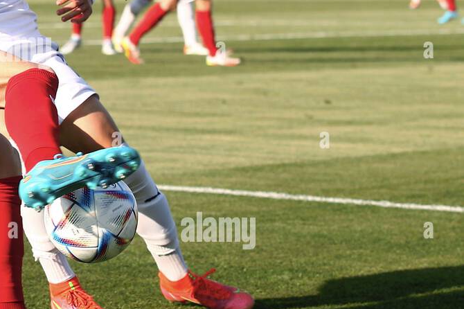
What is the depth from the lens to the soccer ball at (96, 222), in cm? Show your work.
Opposite edges: (44, 222), (137, 222)
True size across the view ≈ 29.4 cm
Apparent size = 137 - 44 = 93 px
Focal length ≈ 1520 px
Depth = focal length * true size / apparent size = 1520 * 29.4 / 93 = 480.5 cm
